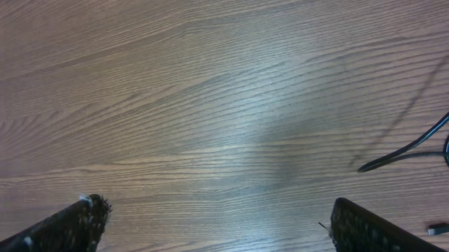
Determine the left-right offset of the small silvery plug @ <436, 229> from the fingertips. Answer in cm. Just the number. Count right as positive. +30.4
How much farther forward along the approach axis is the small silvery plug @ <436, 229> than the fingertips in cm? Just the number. 16.2
